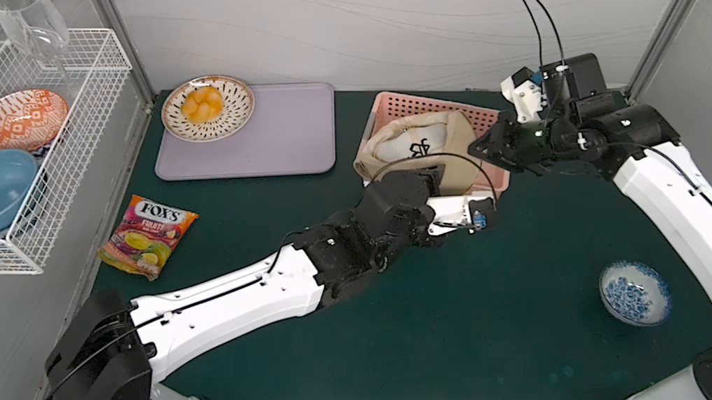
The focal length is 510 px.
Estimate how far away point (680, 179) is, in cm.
50.5
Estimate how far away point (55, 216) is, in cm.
62.8
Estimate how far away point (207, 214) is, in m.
1.007
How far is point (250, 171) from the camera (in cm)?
108.5
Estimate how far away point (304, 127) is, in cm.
115.5
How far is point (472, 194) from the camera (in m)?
0.659
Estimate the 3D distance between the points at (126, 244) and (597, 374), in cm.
84.0
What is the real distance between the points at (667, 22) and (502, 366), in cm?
79.5
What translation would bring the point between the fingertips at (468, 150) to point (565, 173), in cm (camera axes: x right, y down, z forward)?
10.3, 2.8, -11.4
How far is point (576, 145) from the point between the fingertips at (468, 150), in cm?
22.4
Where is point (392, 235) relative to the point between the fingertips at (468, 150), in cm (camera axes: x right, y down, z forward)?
-12.4, 9.3, -20.0
